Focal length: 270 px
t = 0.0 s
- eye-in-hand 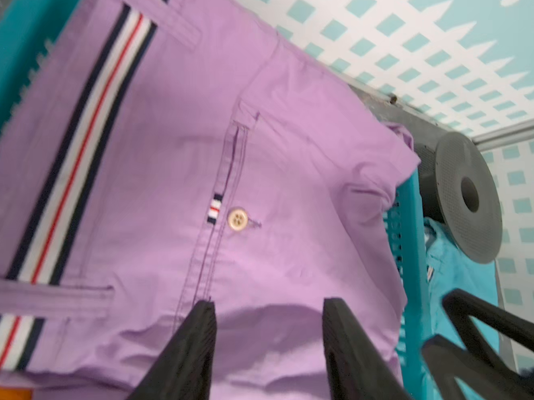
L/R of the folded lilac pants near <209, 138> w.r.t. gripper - Left
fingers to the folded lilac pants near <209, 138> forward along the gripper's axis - 11.8 centimeters
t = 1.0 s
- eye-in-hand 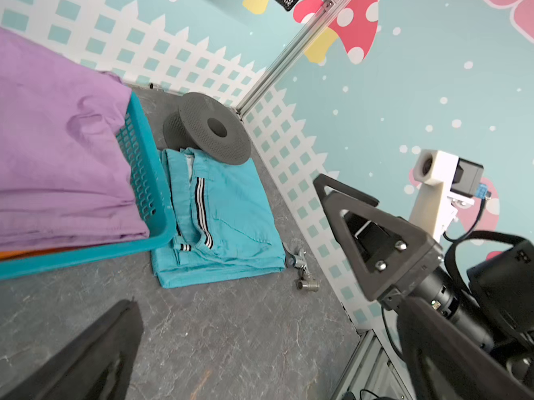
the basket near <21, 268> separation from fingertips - 24.1 centimeters
